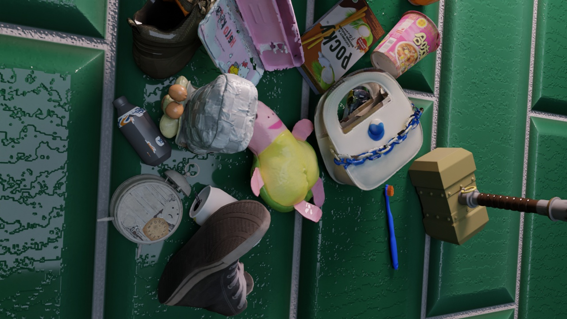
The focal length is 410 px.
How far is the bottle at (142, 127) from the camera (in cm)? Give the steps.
Edge pixels: (118, 97), (162, 162)
Actual size across the line of sight: about 11.6 cm
Size in the image = sqrt((162 - 118)^2 + (162 - 97)^2) = 78 px
Distance from the camera = focal length * actual size / size in the image = 410 * 11.6 / 78 = 61.0 cm
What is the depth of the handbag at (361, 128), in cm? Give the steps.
Edge pixels: (323, 163), (406, 95)
Actual size across the line of sight: about 19.2 cm
Size in the image = sqrt((406 - 323)^2 + (163 - 95)^2) = 107 px
Distance from the camera = focal length * actual size / size in the image = 410 * 19.2 / 107 = 73.6 cm
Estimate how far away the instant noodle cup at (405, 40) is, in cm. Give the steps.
Edge pixels: (430, 19), (386, 72)
Actual size across the line of sight: about 13.5 cm
Size in the image = sqrt((430 - 386)^2 + (72 - 19)^2) = 69 px
Distance from the camera = focal length * actual size / size in the image = 410 * 13.5 / 69 = 80.2 cm
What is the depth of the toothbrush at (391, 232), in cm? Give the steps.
Edge pixels: (388, 184), (393, 268)
Actual size across the line of sight: about 17.5 cm
Size in the image = sqrt((393 - 388)^2 + (268 - 184)^2) = 84 px
Distance from the camera = focal length * actual size / size in the image = 410 * 17.5 / 84 = 85.4 cm
